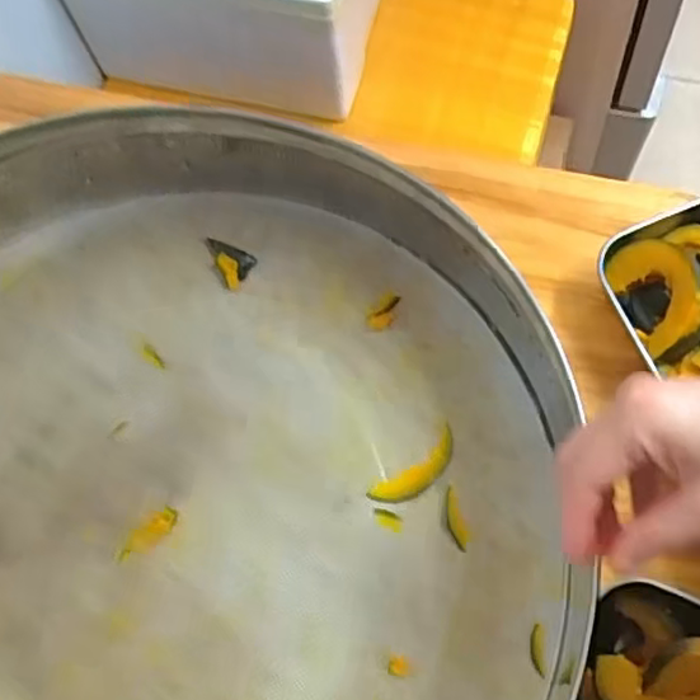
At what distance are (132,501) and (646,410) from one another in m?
0.348

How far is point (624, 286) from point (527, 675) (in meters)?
0.261

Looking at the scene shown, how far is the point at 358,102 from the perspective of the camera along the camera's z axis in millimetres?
824

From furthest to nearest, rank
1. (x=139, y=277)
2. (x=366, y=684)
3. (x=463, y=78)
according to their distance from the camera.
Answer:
(x=463, y=78) → (x=139, y=277) → (x=366, y=684)

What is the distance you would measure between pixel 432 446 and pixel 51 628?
255 millimetres

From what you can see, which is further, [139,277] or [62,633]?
[139,277]

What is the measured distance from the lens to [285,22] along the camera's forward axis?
0.718m

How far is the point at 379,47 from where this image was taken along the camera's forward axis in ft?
2.707

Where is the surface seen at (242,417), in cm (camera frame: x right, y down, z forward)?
(-7.0, 4.5, 54.0)

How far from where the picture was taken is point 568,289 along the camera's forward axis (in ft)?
1.869

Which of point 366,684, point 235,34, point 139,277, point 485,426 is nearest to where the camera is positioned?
point 366,684

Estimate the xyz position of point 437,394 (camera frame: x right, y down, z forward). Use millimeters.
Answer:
(61, 30, 541)

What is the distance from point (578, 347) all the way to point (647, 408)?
263 mm

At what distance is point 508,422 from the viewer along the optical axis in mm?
527

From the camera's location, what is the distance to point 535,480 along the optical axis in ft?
1.673

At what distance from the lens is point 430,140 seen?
0.834m

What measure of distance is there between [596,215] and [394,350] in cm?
19.4

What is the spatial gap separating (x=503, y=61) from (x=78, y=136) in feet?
1.642

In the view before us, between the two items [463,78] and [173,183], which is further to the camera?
[463,78]

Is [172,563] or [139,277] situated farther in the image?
[139,277]

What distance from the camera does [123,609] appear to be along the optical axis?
50.2 centimetres

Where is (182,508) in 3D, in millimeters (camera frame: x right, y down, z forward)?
(-105, 101, 524)

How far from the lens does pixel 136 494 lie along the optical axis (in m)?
0.529
